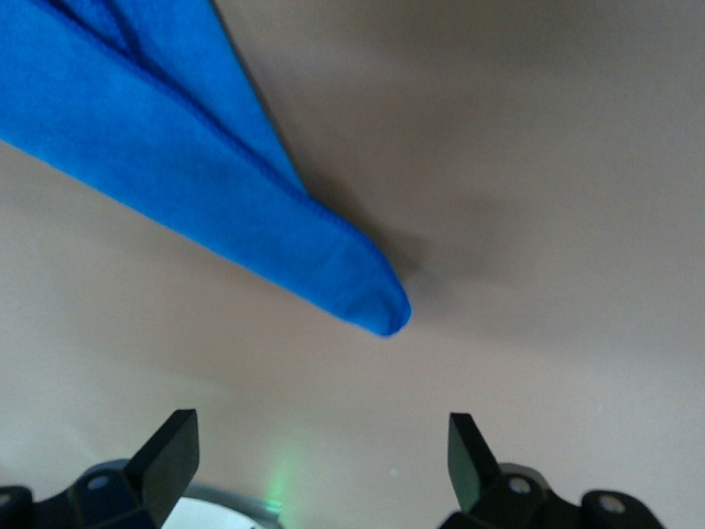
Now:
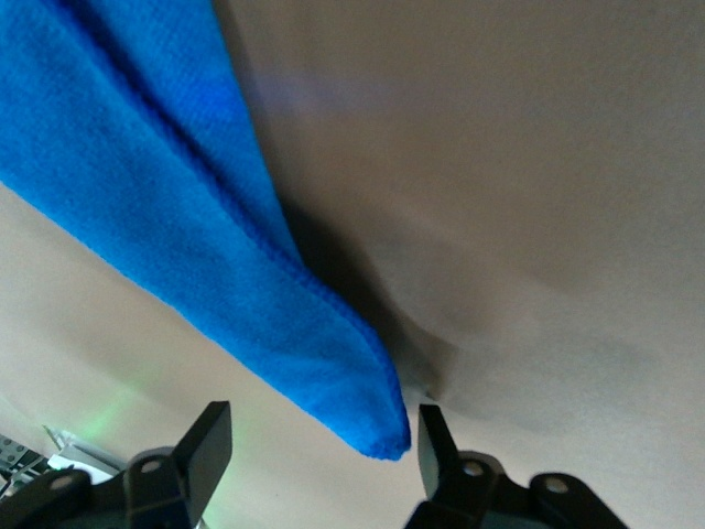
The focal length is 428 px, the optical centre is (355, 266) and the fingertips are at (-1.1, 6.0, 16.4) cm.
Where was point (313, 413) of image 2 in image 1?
[346, 317]
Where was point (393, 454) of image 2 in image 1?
[404, 322]
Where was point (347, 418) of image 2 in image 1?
[368, 312]
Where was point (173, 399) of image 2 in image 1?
[241, 378]
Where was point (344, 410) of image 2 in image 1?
[365, 308]
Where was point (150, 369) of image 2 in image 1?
[222, 353]
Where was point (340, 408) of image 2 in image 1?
[363, 307]
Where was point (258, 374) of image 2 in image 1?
[305, 296]
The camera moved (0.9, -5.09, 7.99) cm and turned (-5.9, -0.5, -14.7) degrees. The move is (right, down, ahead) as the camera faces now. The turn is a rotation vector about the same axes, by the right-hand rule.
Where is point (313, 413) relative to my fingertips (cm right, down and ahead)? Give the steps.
Match in image 1: (346, 317)
Lens distortion: small
Corrected for the turn = (346, 317) rotated by (5.9, 0.5, 14.7) degrees = (343, 270)
Parallax in y = 270 − 413 = -143 px
Pixels from centre = 270 − 266 = 4 px
Depth = (focal length × move down − pixels from centre × move ahead) ÷ parallax = (428 × (-5.09) − 4 × 7.99) ÷ (-143) = (-2178.52 − 31.96) ÷ (-143) = -2210.48 ÷ (-143) = 15.5 cm
Right of the camera = (x − centre x) × depth ÷ focal length = (313 − 355) × 15.5 ÷ 428 = -1.5 cm
Down from the camera = (y − centre y) × depth ÷ focal length = (413 − 266) × 15.5 ÷ 428 = 5.3 cm
From the fingertips = (right, down, depth) − fingertips = (-1.5, 5.3, 15.5) − (-1.1, 6.0, 16.4) = (-0.4, -0.7, -0.9) cm
Between the fingers? yes
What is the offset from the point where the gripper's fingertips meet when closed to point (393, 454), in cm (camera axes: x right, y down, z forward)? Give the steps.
Match in image 1: (404, 322)
Lens distortion: small
Corrected for the turn = (404, 322) rotated by (5.9, 0.5, 14.7) degrees = (397, 289)
Parallax in y = 289 − 454 = -165 px
Pixels from centre = 289 − 266 = 23 px
Depth = (focal length × move down − pixels from centre × move ahead) ÷ parallax = (428 × (-5.09) − 23 × 7.99) ÷ (-165) = (-2178.52 − 183.77) ÷ (-165) = -2362.29 ÷ (-165) = 14.3 cm
Right of the camera = (x − centre x) × depth ÷ focal length = (393 − 355) × 14.3 ÷ 428 = 1.3 cm
Down from the camera = (y − centre y) × depth ÷ focal length = (454 − 266) × 14.3 ÷ 428 = 6.3 cm
From the fingertips = (right, down, depth) − fingertips = (1.3, 6.3, 14.3) − (-1.1, 6.0, 16.4) = (2.4, 0.3, -2.1) cm
Between the fingers? maybe
